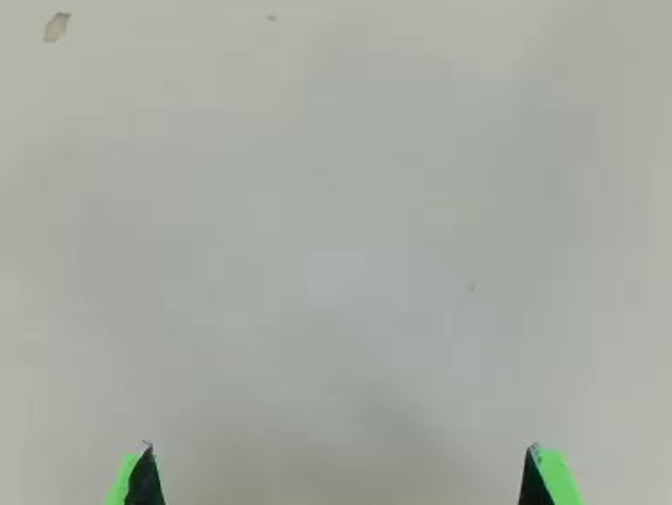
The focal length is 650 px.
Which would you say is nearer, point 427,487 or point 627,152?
point 427,487

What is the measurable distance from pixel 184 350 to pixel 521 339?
0.138 metres

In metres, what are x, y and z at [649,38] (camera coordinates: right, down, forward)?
(0.167, -0.115, 0.312)

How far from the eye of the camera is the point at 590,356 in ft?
0.889

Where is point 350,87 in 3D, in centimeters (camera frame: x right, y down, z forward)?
(0.6, -7.1, 27.9)

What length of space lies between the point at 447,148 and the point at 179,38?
0.127m

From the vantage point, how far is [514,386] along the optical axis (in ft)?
0.863

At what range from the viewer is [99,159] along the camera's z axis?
257mm

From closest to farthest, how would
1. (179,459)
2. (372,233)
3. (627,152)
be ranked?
1. (179,459)
2. (372,233)
3. (627,152)

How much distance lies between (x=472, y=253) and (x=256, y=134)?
4.04 inches

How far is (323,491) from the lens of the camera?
24.4 centimetres

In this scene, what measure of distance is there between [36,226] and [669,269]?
0.283m

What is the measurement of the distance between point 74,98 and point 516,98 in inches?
7.72

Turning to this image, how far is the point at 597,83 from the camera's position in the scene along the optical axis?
300 millimetres

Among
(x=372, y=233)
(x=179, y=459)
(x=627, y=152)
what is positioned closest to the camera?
(x=179, y=459)

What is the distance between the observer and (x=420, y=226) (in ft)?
0.889

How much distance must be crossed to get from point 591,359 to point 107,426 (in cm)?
20.4

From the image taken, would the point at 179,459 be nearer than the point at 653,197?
Yes

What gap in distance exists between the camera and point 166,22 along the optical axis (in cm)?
27.4

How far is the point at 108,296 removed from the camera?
0.247 metres

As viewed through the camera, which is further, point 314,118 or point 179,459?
point 314,118

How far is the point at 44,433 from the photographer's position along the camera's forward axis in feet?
0.763

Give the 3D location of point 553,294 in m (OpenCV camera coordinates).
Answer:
(0.094, 0.018, 0.274)
